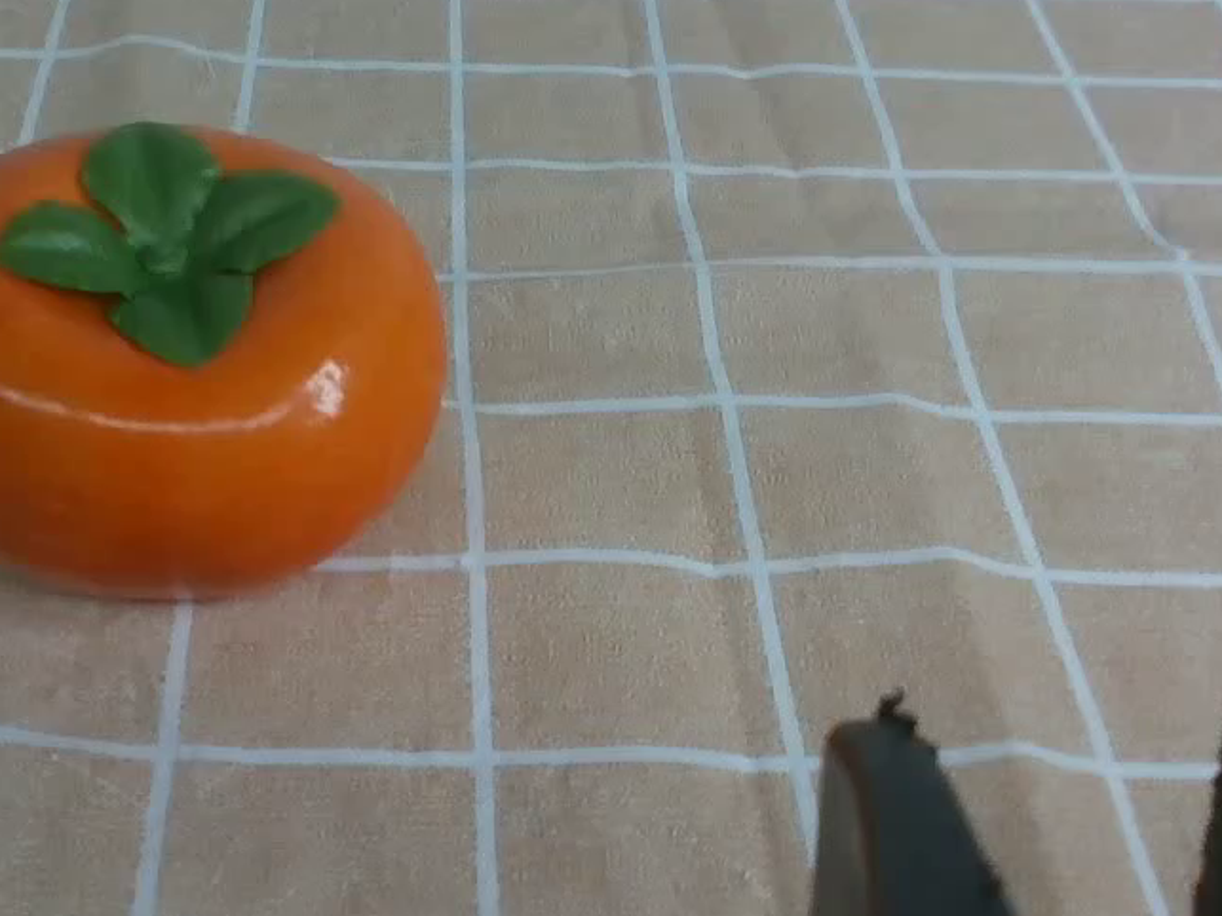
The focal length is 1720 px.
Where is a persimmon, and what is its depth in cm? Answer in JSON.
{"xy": [164, 381], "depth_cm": 24.5}
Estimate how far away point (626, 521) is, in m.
0.296
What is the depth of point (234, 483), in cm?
24.6
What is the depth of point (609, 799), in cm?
25.4
